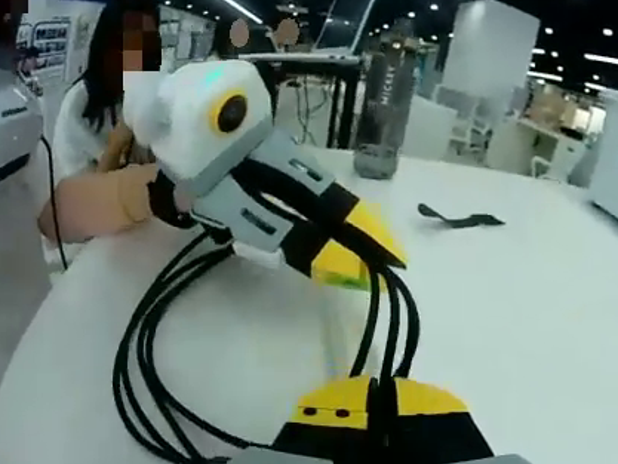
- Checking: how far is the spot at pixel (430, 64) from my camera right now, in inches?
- 182.0 inches
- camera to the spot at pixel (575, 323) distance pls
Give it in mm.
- 191 millimetres
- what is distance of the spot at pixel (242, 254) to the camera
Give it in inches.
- 7.6 inches
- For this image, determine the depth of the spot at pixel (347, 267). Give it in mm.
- 178 millimetres
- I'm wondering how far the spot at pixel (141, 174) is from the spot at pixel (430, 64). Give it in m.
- 5.655 metres
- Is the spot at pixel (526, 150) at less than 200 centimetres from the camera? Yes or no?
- no
